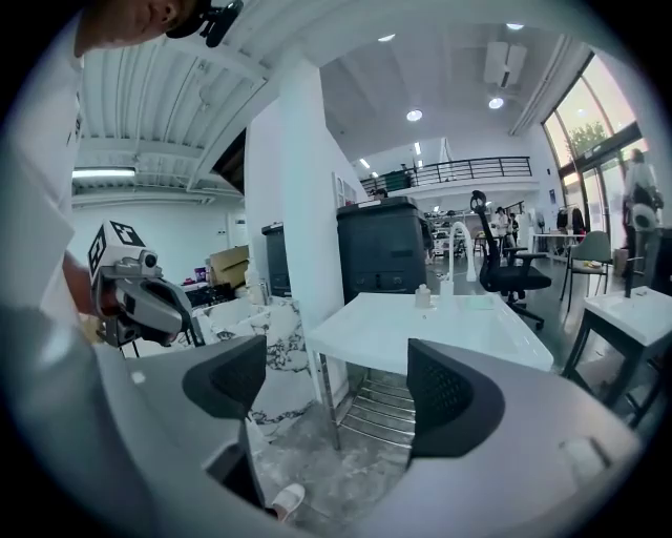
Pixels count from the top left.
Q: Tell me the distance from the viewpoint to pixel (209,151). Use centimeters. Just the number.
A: 159.7
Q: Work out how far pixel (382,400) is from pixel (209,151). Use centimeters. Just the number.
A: 326.4
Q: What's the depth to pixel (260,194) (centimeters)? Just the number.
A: 150.4
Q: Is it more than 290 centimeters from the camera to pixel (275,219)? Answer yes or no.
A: No.
